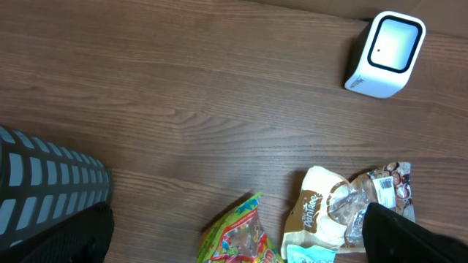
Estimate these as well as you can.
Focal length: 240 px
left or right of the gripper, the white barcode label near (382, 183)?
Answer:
right
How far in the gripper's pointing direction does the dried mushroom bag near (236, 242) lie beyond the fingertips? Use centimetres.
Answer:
approximately 17.1 cm
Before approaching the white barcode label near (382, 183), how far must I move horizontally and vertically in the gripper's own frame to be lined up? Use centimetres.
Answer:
23.7 cm right, 16.7 cm down
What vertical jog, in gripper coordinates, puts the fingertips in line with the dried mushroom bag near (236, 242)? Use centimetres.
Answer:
22.7 cm down
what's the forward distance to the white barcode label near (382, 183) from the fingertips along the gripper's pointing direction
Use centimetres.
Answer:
approximately 23.4 cm
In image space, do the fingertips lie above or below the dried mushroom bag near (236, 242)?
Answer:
above
